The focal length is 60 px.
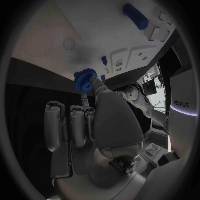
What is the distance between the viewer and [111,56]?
14.5 centimetres

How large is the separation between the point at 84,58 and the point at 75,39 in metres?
0.05

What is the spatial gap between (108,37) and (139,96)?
0.45 metres

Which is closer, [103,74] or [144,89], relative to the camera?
[103,74]

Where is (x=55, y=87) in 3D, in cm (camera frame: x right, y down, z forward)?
(-19.7, -4.6, 20.7)

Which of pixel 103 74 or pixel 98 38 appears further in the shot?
pixel 103 74

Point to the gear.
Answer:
[85, 79]

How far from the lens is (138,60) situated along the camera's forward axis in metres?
0.18

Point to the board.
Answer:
(83,29)

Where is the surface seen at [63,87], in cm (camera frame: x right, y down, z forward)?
(-17.4, -4.8, 24.3)

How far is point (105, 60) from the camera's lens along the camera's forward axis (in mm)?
145

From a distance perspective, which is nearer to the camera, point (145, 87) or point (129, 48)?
point (129, 48)

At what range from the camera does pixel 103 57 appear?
144mm

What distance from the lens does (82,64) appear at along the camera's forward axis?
146mm

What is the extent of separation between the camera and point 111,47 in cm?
11.9

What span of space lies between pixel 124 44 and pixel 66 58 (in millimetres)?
148

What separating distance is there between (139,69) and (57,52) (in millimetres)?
408

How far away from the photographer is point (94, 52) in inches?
4.75

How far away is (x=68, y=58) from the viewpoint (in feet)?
0.36
